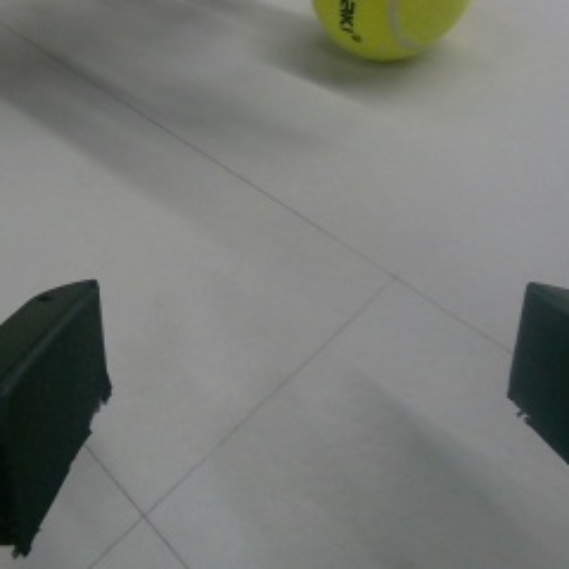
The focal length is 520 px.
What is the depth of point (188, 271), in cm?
15.6
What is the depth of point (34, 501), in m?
0.07
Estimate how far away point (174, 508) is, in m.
0.12
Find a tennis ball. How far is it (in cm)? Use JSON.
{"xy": [385, 29], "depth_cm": 19.5}
